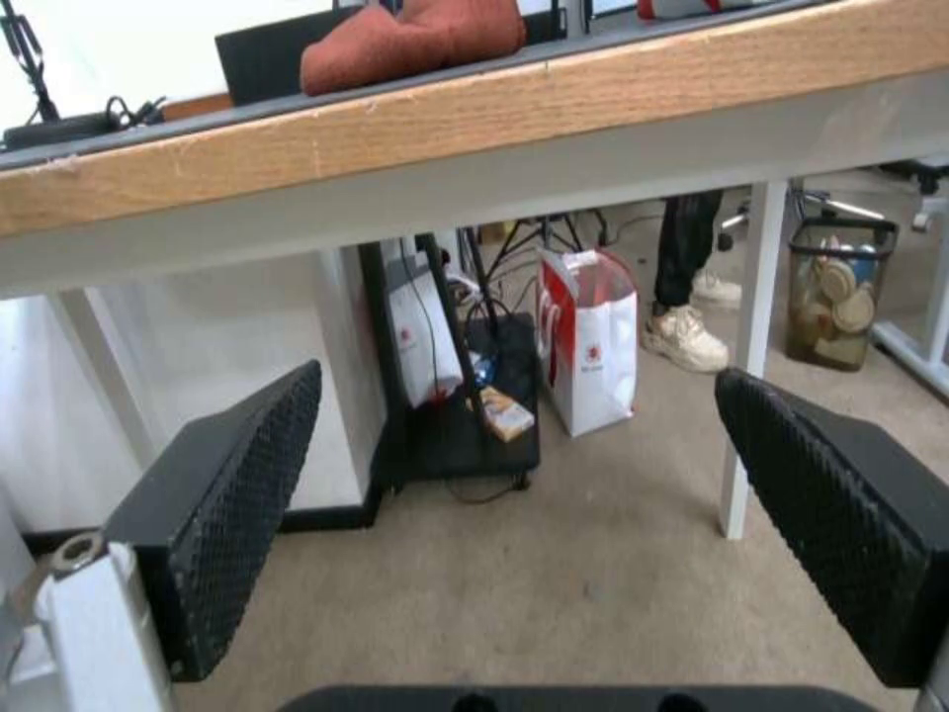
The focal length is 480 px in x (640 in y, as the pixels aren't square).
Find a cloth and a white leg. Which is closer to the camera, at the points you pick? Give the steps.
Cloth: pixel (687, 238), depth ≈ 148.7 cm
White leg: pixel (766, 219), depth ≈ 76.9 cm
Comparison: 76.9 < 148.7
Closer to the camera: white leg
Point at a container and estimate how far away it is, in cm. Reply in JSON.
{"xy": [838, 253], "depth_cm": 129.3}
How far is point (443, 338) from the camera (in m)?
1.253
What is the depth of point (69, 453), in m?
1.179
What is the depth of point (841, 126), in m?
0.236
